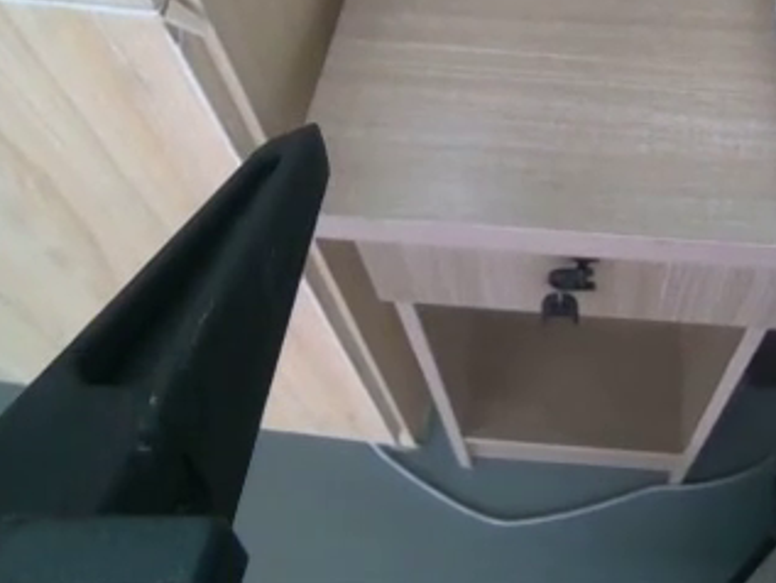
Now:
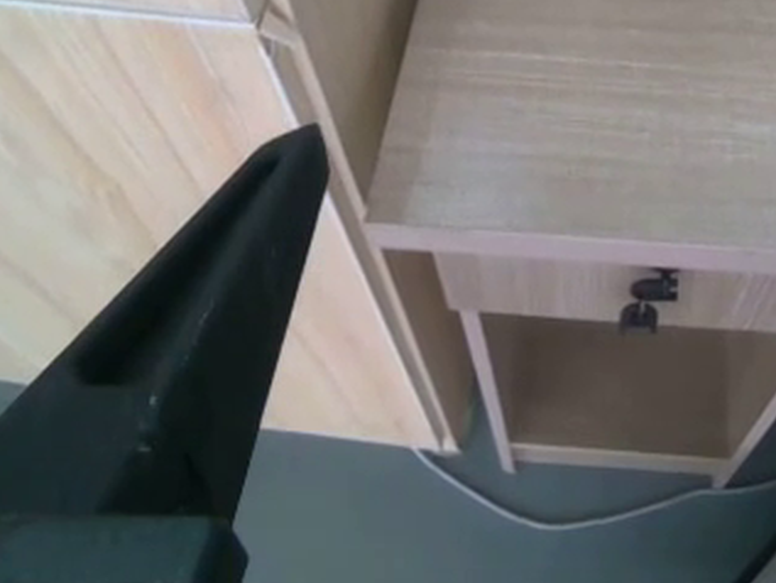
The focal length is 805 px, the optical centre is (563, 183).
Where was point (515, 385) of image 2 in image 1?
[470, 380]
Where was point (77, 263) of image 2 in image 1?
[16, 254]
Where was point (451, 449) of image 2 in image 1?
[408, 444]
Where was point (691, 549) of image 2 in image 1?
[646, 544]
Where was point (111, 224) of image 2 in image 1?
[43, 214]
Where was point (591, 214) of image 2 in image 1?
[506, 203]
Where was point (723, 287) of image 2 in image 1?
[644, 278]
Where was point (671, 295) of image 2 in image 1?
[589, 284]
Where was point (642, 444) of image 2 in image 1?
[597, 439]
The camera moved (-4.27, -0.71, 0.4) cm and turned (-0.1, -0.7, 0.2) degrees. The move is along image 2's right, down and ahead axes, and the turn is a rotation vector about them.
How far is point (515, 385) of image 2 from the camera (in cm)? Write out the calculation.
Same point in image 1: (470, 380)
Lens distortion: small
With the camera's turn undone = (470, 380) rotated by (0.1, 0.7, -0.2) degrees = (481, 379)
Parallax in x = 481 - 515 = -34 px
Pixels from centre = 481 - 563 = -82 px
Depth = (focal length * move right - pixels from centre * move ahead) / parallax = (805 * (-4.27) - (-82) * 0.4) / (-34) = (-3437.35 - (-32.8)) / (-34) = -3404.55 / (-34) = 100.1 cm
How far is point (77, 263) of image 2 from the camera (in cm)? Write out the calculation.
Same point in image 1: (16, 254)
Lens distortion: too large to triangulate
Depth by eye ~ 66.4 cm
